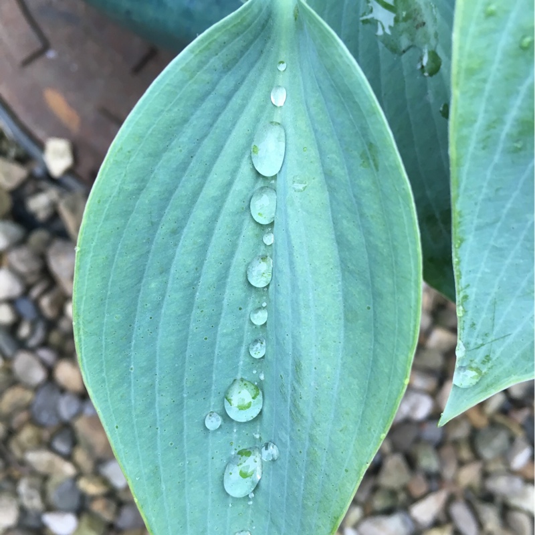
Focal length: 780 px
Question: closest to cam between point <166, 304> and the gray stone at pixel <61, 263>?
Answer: point <166, 304>

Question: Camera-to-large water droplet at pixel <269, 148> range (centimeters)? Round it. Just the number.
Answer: 15

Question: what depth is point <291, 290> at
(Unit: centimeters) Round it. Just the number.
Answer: 16

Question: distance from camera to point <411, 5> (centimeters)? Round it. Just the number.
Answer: 17

